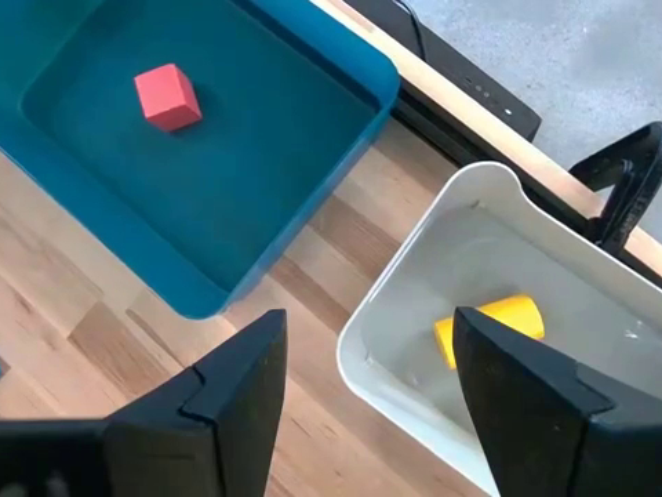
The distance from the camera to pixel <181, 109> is 30cm.
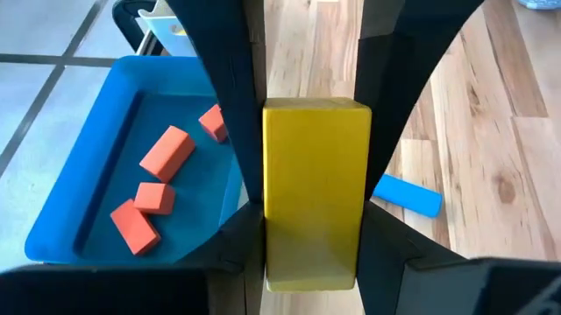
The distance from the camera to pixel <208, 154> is 36cm.
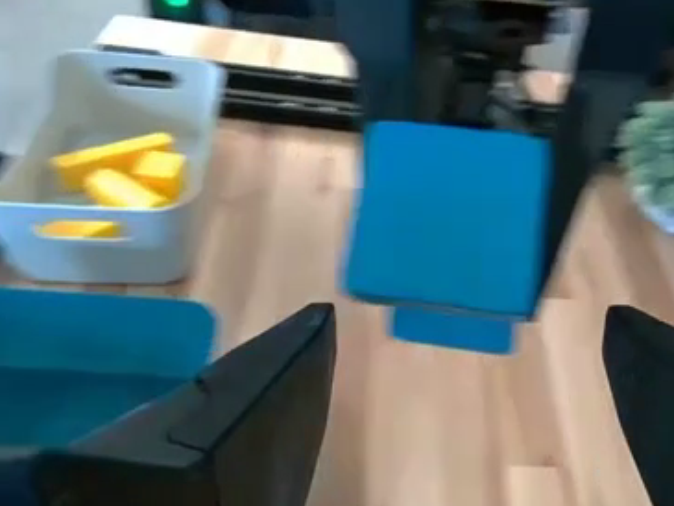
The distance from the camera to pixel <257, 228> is 51cm.
